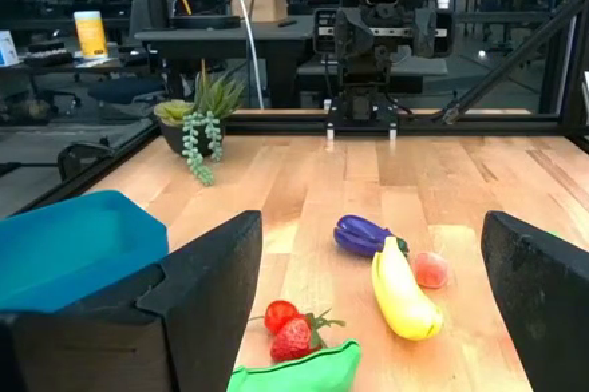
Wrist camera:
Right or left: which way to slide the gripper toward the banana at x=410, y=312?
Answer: right
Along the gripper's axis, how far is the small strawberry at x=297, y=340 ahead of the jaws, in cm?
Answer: 12.9 centimeters
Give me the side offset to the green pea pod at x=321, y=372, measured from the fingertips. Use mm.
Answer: 19 millimeters left
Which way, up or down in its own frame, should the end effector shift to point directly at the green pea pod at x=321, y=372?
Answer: down
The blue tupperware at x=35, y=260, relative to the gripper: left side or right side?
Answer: left
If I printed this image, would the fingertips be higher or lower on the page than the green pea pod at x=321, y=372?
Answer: higher
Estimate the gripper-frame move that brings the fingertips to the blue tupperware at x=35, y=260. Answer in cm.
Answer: 27.3 centimeters left / 15.8 centimeters down / 22.3 centimeters forward
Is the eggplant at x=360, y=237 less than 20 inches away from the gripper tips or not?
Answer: yes
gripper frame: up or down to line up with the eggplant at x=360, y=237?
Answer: down
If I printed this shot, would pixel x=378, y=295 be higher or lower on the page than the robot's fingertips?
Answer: lower
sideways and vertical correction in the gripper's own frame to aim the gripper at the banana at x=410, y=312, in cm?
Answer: 4.0 centimeters right / 14.6 centimeters down
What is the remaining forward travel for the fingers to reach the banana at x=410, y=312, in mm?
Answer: 145 millimeters
